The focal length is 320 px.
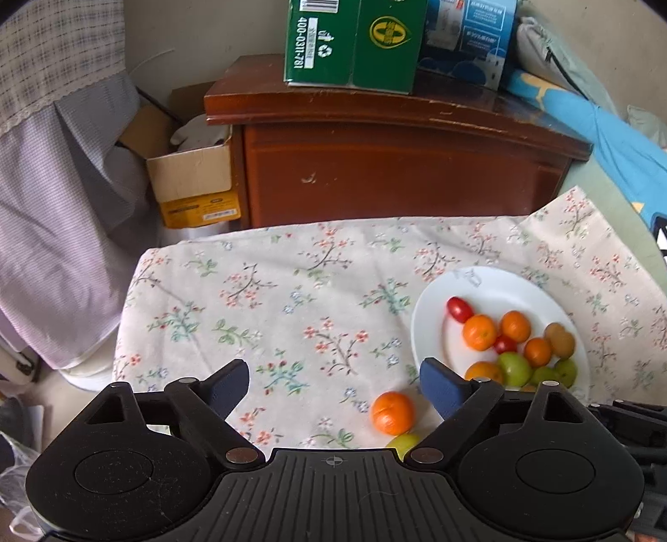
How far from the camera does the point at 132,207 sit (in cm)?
39.0

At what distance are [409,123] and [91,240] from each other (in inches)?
16.30

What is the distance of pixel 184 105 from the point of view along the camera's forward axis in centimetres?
56.4

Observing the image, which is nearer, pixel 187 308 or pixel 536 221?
pixel 187 308

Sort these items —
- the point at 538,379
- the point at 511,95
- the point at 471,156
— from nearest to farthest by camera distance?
the point at 538,379 → the point at 471,156 → the point at 511,95

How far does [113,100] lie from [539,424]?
1.779ft

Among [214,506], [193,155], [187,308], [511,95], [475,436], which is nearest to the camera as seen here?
[214,506]

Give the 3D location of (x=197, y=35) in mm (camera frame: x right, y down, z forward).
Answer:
(-277, -487, 469)

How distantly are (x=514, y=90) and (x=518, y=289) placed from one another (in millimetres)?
400

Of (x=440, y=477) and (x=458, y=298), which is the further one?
(x=458, y=298)

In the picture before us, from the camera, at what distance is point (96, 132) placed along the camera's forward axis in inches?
11.48

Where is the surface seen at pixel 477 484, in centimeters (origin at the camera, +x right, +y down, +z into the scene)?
(2.7, 3.9, 4.4)

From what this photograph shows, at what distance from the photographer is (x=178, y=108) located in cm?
56.2

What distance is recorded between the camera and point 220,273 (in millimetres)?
311

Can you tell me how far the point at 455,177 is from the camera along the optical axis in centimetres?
34.5

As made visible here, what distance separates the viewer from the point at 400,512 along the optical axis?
0.040 m

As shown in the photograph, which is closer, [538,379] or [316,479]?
[316,479]

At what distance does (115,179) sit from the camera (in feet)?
1.106

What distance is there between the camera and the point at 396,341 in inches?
10.52

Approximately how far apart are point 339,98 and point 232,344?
0.756 feet

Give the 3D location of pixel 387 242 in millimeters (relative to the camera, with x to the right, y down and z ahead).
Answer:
(60, -32, 348)

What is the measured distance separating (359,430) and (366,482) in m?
0.183

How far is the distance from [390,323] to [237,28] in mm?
631
